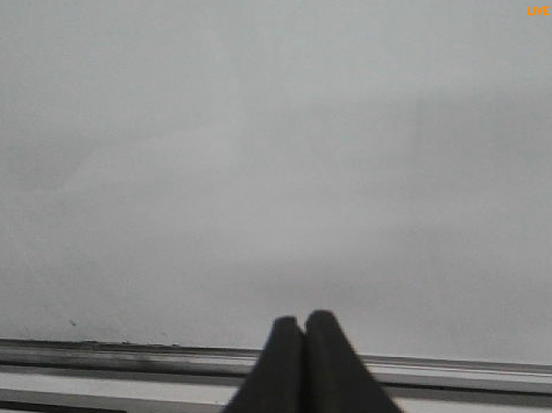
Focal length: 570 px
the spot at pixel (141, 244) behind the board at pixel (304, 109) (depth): 0.076 meters.
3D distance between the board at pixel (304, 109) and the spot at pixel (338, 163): 0.027 meters.
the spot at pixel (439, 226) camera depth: 0.234 meters.
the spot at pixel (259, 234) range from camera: 0.266 meters.
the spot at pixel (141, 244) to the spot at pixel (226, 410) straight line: 0.222 meters.
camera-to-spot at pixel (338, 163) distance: 0.228 meters.
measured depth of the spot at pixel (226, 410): 0.080 meters.
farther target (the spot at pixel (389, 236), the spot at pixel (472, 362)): The spot at pixel (472, 362).
